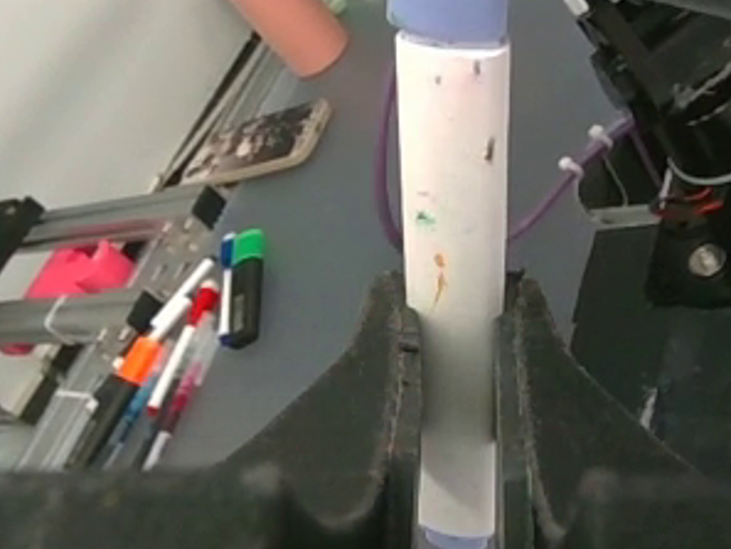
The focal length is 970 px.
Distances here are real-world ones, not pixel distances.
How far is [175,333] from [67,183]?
182.1 centimetres

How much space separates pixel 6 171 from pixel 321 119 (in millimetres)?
1715

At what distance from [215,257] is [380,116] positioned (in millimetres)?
173

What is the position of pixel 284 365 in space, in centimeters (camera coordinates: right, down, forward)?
(-5.2, 5.9, 66.6)

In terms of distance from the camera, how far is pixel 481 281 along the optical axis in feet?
0.41

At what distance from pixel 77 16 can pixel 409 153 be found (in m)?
2.51

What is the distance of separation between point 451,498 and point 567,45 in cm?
60.7

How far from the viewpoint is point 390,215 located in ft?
2.28

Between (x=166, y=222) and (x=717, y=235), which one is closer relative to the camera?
(x=717, y=235)

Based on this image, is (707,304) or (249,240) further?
(249,240)

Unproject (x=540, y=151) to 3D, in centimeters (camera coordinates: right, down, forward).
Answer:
(11.8, -8.3, 63.9)

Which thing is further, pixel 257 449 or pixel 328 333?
pixel 328 333

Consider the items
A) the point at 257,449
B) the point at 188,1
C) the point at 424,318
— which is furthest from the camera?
the point at 188,1

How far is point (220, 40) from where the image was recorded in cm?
277.6

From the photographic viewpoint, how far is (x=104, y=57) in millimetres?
2503

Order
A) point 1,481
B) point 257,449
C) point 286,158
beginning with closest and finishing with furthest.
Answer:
1. point 1,481
2. point 257,449
3. point 286,158

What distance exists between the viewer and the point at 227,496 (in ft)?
0.12

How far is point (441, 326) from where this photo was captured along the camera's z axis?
125 mm

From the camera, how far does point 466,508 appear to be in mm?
137

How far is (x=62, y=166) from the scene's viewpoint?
2.44m

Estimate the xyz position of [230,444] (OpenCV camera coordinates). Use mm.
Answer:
(-85, 107, 651)

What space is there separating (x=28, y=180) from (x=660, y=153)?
81.64 inches

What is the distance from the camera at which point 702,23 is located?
0.42 m
